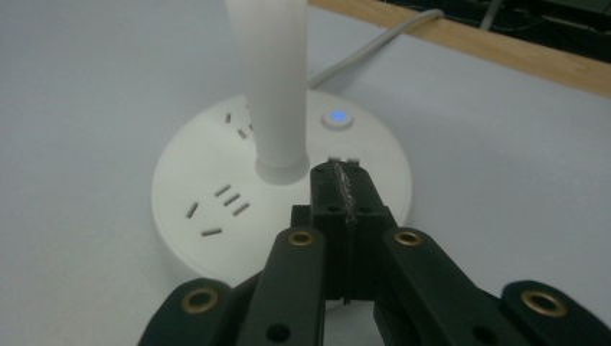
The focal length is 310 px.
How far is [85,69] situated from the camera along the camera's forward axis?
23.7 centimetres

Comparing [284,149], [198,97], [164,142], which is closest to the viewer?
[284,149]

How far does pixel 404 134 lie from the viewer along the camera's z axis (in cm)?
19.6

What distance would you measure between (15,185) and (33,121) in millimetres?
53

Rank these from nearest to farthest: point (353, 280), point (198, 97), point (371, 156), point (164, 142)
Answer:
point (353, 280) < point (371, 156) < point (164, 142) < point (198, 97)

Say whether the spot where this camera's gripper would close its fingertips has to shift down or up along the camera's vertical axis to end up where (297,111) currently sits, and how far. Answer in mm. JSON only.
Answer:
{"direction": "up", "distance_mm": 28}

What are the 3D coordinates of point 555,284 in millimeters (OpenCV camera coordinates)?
(111, 50, 138)

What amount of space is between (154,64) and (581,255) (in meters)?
0.292

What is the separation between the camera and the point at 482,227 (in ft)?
0.511

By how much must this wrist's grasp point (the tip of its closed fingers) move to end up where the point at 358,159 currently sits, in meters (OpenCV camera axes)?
(0.015, -0.013, 0.031)

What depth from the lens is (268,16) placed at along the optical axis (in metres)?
0.081

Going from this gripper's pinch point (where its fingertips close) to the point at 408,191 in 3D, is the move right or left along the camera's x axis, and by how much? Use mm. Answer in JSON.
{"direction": "right", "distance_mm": 35}

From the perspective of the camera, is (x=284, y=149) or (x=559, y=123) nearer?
(x=284, y=149)

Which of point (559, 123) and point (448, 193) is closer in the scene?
point (448, 193)

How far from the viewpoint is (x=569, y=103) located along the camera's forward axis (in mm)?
220

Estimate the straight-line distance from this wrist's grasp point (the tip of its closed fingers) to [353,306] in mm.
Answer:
48

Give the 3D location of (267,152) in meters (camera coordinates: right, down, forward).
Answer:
(-0.015, -0.008, 0.123)

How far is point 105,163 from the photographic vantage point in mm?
179

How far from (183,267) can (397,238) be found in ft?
0.262

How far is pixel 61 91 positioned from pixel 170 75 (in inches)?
2.95

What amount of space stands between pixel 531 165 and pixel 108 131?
25.6cm

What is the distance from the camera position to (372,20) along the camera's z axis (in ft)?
1.059

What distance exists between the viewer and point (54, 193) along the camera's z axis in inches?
6.50

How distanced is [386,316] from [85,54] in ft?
0.970

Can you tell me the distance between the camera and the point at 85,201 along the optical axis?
0.533ft

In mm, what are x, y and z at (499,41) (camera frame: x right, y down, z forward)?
(192, -130, 307)

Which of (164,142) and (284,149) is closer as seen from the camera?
(284,149)
